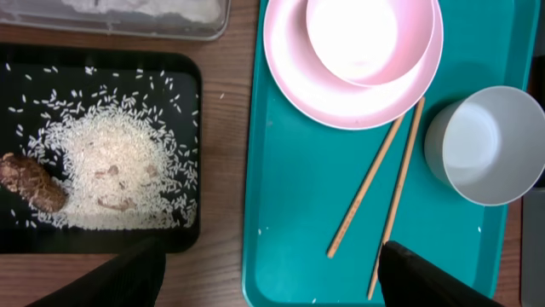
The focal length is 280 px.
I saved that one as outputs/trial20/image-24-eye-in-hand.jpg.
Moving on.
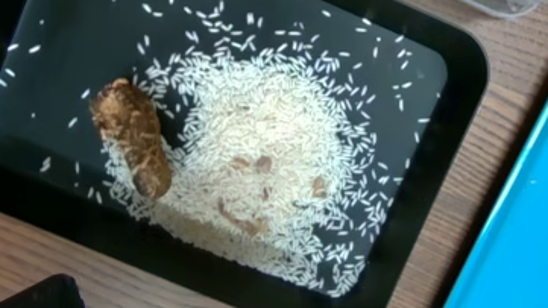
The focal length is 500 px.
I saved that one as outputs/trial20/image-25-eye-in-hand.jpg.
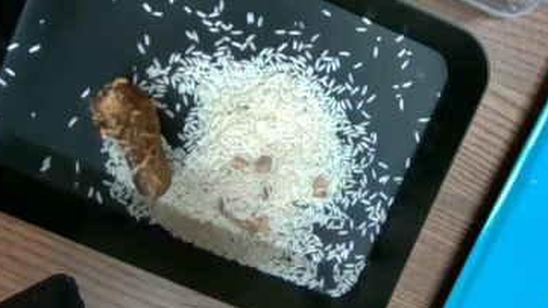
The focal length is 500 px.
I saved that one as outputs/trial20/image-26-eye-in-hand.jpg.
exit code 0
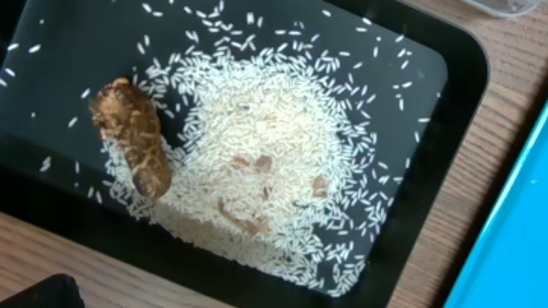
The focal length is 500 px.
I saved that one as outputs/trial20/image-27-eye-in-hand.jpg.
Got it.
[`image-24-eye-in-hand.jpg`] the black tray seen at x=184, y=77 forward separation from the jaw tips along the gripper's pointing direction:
22 cm
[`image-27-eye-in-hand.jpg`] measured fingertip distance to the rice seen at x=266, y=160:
20 cm
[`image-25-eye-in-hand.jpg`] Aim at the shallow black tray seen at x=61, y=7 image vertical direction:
up
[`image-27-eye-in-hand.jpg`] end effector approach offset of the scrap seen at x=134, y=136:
17 cm
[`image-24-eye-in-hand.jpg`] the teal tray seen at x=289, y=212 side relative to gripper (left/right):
right
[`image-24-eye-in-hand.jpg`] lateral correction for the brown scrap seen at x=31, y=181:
left 22 cm
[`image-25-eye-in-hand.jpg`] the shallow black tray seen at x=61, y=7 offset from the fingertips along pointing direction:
22 cm
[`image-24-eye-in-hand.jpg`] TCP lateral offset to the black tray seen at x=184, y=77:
left 9 cm
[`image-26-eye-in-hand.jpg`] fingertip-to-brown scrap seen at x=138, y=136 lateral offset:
left 10 cm
